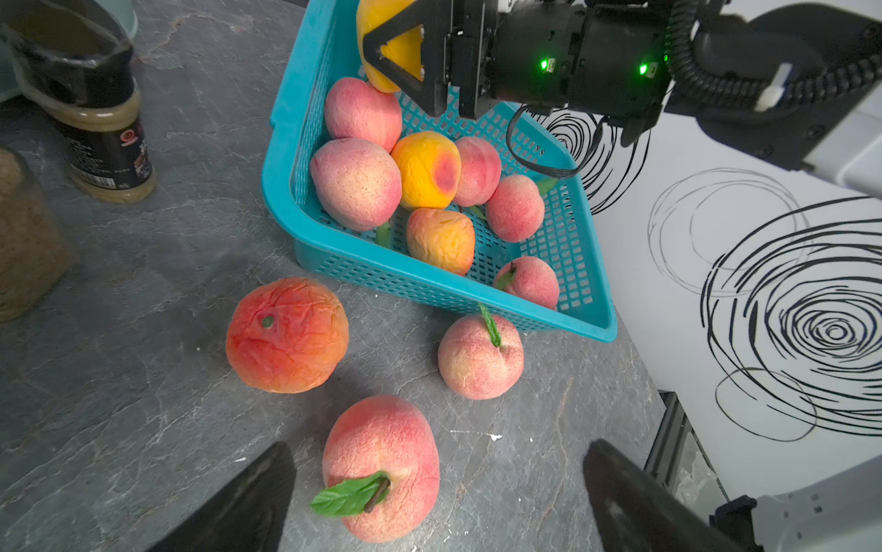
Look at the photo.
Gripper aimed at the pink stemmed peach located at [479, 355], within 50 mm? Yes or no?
no

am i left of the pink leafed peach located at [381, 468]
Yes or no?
no

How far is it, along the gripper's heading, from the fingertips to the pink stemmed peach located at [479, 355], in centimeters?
14.1 cm

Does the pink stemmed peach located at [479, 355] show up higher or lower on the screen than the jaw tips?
higher

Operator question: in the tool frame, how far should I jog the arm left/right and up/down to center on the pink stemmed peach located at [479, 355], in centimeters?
right by 3.5 cm, down by 8.2 cm

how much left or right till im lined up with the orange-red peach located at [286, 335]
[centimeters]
left by 8.6 cm

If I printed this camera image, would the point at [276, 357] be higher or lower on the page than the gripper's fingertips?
higher

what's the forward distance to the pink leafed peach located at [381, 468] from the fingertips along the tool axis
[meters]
0.054 m

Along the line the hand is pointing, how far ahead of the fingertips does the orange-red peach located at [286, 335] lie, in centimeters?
8.1 cm

